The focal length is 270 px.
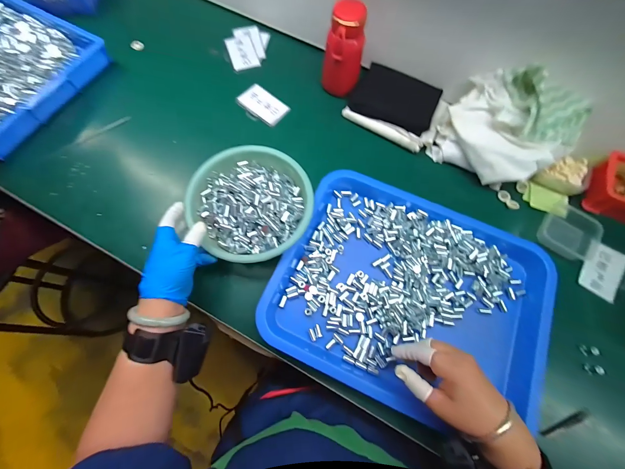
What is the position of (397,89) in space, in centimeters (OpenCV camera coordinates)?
(17.9, -30.5, 57.3)

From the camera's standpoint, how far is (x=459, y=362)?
30.1 centimetres

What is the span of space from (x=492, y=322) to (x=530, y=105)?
1.100 ft

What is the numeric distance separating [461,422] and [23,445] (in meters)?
1.655

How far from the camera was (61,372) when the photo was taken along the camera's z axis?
1.163 m

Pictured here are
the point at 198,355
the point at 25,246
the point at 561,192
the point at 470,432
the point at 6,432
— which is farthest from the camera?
the point at 6,432

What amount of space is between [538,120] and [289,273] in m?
0.446

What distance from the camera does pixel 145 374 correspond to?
1.018 ft

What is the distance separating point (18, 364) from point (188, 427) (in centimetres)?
76.1

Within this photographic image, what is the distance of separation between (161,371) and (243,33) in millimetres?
673

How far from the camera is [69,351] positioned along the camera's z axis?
3.877 ft

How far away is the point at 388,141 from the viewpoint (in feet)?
1.757

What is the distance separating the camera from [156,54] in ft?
1.934

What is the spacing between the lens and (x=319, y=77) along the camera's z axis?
0.570 metres

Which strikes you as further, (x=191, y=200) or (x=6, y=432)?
(x=6, y=432)

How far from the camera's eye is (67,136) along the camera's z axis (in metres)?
0.549

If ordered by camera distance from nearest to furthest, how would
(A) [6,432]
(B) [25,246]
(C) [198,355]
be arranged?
(C) [198,355], (B) [25,246], (A) [6,432]

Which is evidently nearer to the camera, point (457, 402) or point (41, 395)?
point (457, 402)

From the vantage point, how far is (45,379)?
1142 mm

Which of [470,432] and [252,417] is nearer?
[470,432]

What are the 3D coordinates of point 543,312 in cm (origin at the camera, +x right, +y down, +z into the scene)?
(34.2, 11.6, 40.5)

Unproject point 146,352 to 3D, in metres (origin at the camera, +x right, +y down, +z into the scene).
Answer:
(-0.194, 0.138, 0.320)

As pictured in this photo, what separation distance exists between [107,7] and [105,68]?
17.0cm
